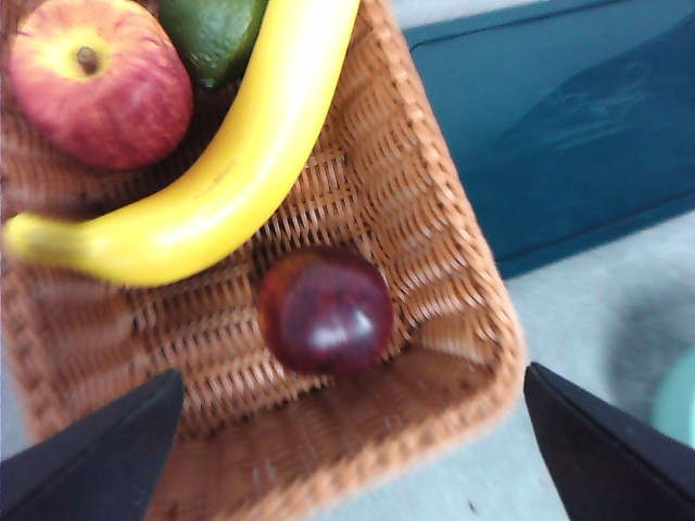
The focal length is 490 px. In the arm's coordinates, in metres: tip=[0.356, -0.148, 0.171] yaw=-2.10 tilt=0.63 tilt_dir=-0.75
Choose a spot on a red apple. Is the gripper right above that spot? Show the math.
Red apple: pixel (98, 81)
Where the gripper would land: (324, 382)
Error right in the picture ~ -0.095 m
Error up in the picture ~ 0.116 m
Picture right, in the arm's axes = (cos(yaw), sin(yaw)) = (cos(-2.10), sin(-2.10)) = (-0.505, -0.863)
Picture up, in the arm's axes = (-sin(yaw), cos(yaw)) = (0.863, -0.505)
Move = error right * picture right + error up * picture up = -0.095 * (-0.505, -0.863) + 0.116 * (0.863, -0.505) = (0.148, 0.023) m
Goal = tip + move = (0.356, -0.148) + (0.148, 0.023) = (0.504, -0.125) m
Distance to move = sqrt(0.148**2 + 0.023**2) = 0.150 m
Lined up (within 0.02 m)? 0.150 >= 0.02, so no
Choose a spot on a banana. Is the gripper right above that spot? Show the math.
Banana: pixel (216, 186)
Where the gripper would land: (324, 382)
Error right in the picture ~ -0.050 m
Error up in the picture ~ 0.085 m
Picture right, in the arm's axes = (cos(yaw), sin(yaw)) = (cos(-2.10), sin(-2.10)) = (-0.505, -0.863)
Picture up, in the arm's axes = (-sin(yaw), cos(yaw)) = (0.863, -0.505)
Move = error right * picture right + error up * picture up = -0.050 * (-0.505, -0.863) + 0.085 * (0.863, -0.505) = (0.099, 0.000) m
Goal = tip + move = (0.356, -0.148) + (0.099, 0.000) = (0.455, -0.148) m
Distance to move = sqrt(0.099**2 + 0.000**2) = 0.099 m
Lined up (within 0.02 m)? 0.099 >= 0.02, so no
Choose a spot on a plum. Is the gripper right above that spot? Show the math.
Plum: pixel (324, 310)
Where the gripper would land: (324, 382)
Error right in the picture ~ -0.002 m
Error up in the picture ~ 0.028 m
Picture right, in the arm's axes = (cos(yaw), sin(yaw)) = (cos(-2.10), sin(-2.10)) = (-0.505, -0.863)
Picture up, in the arm's axes = (-sin(yaw), cos(yaw)) = (0.863, -0.505)
Move = error right * picture right + error up * picture up = -0.002 * (-0.505, -0.863) + 0.028 * (0.863, -0.505) = (0.025, -0.012) m
Goal = tip + move = (0.356, -0.148) + (0.025, -0.012) = (0.381, -0.160) m
Distance to move = sqrt(0.025**2 + (-0.012)**2) = 0.028 m
Lined up (within 0.02 m)? 0.028 >= 0.02, so no
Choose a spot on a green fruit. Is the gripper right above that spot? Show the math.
Green fruit: pixel (216, 34)
Where the gripper would land: (324, 382)
Error right in the picture ~ -0.053 m
Error up in the picture ~ 0.159 m
Picture right, in the arm's axes = (cos(yaw), sin(yaw)) = (cos(-2.10), sin(-2.10)) = (-0.505, -0.863)
Picture up, in the arm's axes = (-sin(yaw), cos(yaw)) = (0.863, -0.505)
Move = error right * picture right + error up * picture up = -0.053 * (-0.505, -0.863) + 0.159 * (0.863, -0.505) = (0.164, -0.035) m
Goal = tip + move = (0.356, -0.148) + (0.164, -0.035) = (0.520, -0.183) m
Distance to move = sqrt(0.164**2 + (-0.035)**2) = 0.168 m
Lined up (within 0.02 m)? 0.168 >= 0.02, so no
